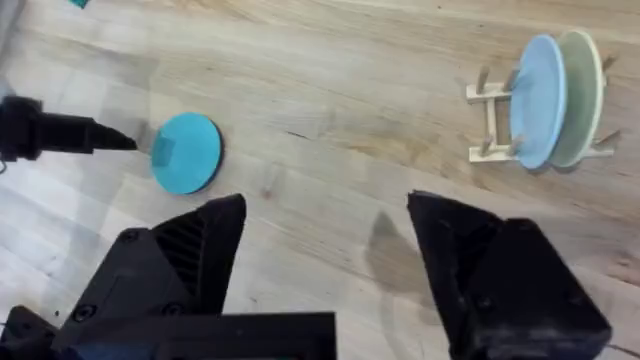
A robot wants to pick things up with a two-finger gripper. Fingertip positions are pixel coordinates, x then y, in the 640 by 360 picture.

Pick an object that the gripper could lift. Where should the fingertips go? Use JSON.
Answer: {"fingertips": [[498, 77], [586, 67]]}

